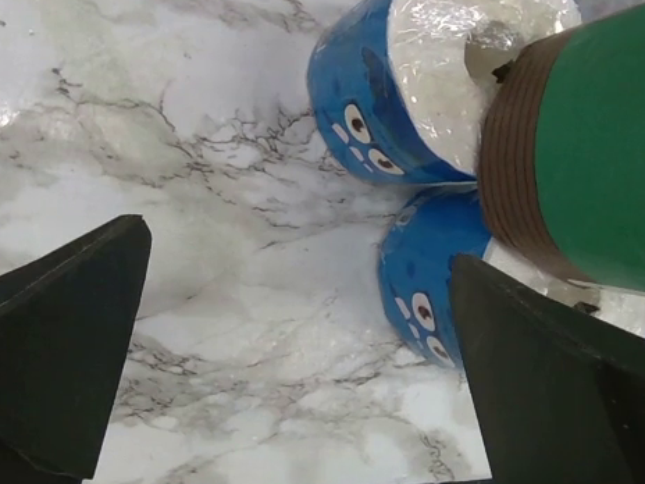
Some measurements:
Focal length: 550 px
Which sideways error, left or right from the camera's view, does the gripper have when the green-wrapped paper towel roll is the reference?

left

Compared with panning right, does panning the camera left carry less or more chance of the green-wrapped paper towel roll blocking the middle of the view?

less

